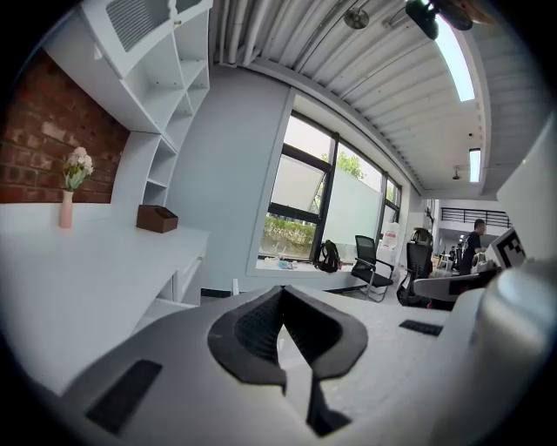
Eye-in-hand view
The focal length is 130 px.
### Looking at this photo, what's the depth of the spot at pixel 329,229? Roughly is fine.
202 cm

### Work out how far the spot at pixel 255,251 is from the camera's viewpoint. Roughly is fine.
131 cm

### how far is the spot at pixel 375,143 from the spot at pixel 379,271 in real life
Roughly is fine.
244 cm

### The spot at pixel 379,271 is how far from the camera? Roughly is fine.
209 cm

